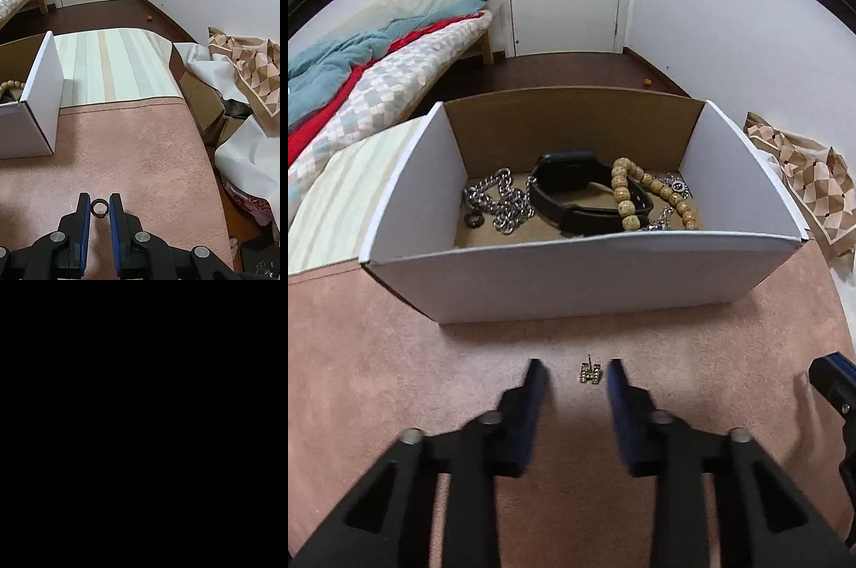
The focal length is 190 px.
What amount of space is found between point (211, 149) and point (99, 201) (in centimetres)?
66.4

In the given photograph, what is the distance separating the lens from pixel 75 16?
1511 mm

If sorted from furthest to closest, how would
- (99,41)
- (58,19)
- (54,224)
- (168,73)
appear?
(58,19) > (99,41) > (168,73) > (54,224)

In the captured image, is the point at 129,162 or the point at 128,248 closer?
the point at 128,248

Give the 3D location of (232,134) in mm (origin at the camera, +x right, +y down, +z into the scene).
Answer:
(311, -22, 591)

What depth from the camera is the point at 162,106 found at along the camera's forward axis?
8.39 inches

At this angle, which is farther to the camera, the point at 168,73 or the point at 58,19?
the point at 58,19

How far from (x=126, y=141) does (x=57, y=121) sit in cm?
7.7

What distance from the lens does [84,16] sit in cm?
150.0

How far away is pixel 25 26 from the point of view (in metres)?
1.43

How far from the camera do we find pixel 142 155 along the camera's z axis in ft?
0.58

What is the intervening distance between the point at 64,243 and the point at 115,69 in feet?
0.75

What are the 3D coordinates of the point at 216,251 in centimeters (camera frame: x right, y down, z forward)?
(6.8, 8.8, 13.1)

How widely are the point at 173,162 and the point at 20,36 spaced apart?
180.2cm

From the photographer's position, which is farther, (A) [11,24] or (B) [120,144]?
(A) [11,24]

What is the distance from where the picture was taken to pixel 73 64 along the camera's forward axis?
25.3cm

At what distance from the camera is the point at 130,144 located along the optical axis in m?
0.18

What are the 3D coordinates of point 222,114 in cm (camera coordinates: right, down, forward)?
(27.1, -8.3, 58.3)

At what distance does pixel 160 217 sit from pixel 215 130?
1.855ft

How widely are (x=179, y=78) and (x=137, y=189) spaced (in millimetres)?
937

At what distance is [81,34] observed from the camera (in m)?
0.31

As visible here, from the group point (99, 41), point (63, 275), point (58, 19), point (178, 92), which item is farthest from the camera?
point (58, 19)

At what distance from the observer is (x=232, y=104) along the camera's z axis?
0.61 m
